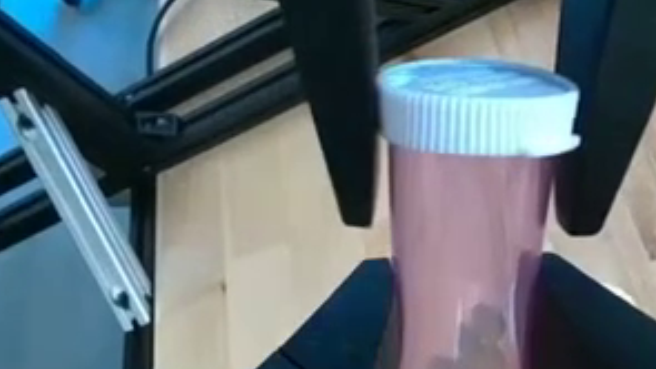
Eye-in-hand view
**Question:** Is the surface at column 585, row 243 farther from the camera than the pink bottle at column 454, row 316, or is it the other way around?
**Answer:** The surface at column 585, row 243.

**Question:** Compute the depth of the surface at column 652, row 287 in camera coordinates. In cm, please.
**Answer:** Roughly 29.5 centimeters.

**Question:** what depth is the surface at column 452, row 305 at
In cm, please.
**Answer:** Roughly 9.7 centimeters.

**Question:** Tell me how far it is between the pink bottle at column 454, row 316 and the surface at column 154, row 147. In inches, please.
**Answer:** Roughly 15.9 inches.

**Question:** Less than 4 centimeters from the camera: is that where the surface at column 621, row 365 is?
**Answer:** No.

